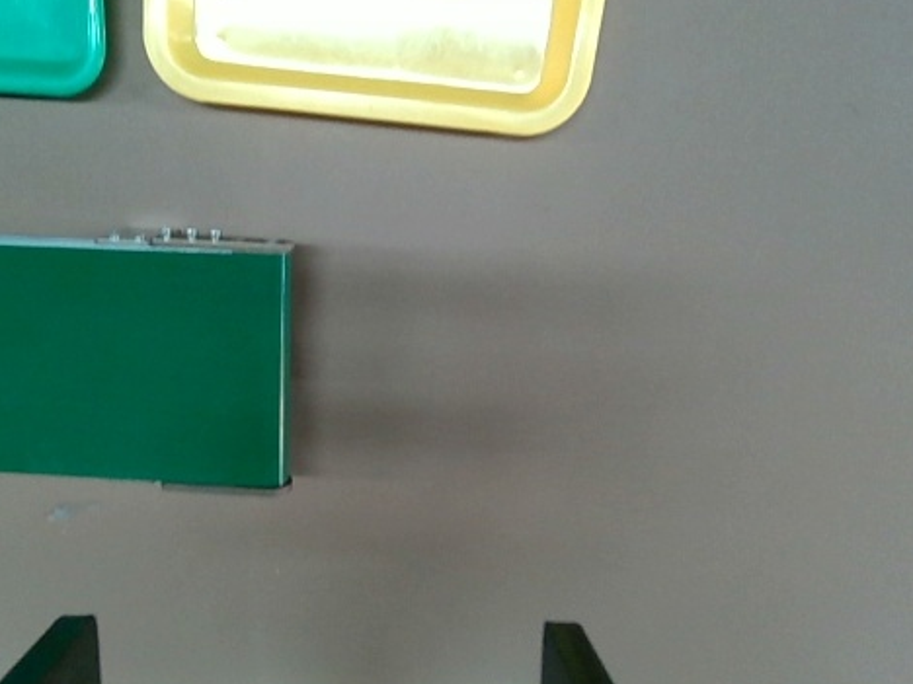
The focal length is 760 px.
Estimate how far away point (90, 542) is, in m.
0.58
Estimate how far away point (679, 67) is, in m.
0.46
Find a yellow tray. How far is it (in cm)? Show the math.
Position in the image: (422, 10)
Edge pixels: (145, 14), (599, 14)
Apparent size = 599 - 145 = 454 px
Real size ~ 26.4 cm
Distance = focal length * real size / apparent size = 760 * 26.4 / 454 = 44.2 cm
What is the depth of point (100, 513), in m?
0.57
